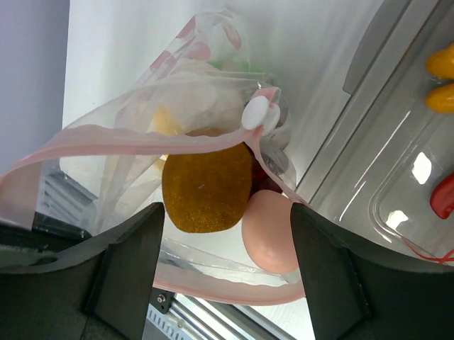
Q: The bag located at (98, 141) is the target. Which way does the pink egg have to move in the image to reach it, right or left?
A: left
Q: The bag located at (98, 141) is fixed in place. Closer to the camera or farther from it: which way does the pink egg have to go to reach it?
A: closer
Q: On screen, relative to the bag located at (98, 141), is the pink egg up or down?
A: down
